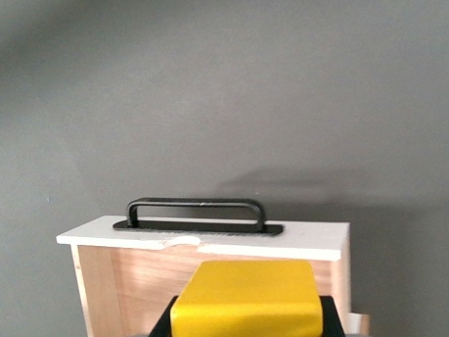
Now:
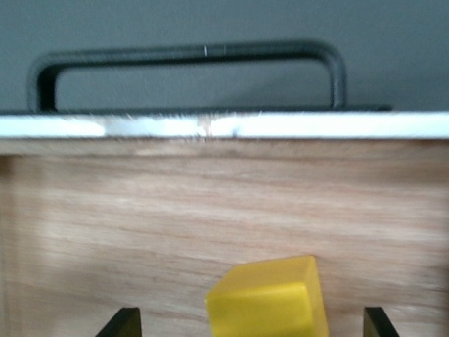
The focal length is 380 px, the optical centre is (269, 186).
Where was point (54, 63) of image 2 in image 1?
[136, 204]
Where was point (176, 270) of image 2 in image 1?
hidden
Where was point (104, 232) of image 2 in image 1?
[164, 272]
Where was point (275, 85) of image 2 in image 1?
[254, 174]
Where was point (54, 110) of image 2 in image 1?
[137, 222]
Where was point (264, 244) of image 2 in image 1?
hidden
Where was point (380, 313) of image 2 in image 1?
on the gripper
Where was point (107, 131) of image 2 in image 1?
[163, 247]
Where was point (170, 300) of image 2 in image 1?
hidden
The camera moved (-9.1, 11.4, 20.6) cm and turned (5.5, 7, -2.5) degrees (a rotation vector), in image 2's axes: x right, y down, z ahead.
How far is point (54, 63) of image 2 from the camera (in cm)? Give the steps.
Same point in image 1: (136, 204)
Lens distortion: small
Without the rotation = (136, 204) rotated by (-5.5, -7, 2.5) degrees = (78, 236)
Disparity in y = 236 - 63 = 173 px
Pixels from centre = 236 - 186 = 50 px
Depth = (focal length * move down - pixels from centre * move ahead) / disparity = (380 * 11.4 - 50 * 20.6) / 173 = (4332 - 1030) / 173 = 3302 / 173 = 19.1 cm
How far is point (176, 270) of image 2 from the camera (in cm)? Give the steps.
Same point in image 1: hidden, so can't triangulate
Depth ~ 22.2 cm
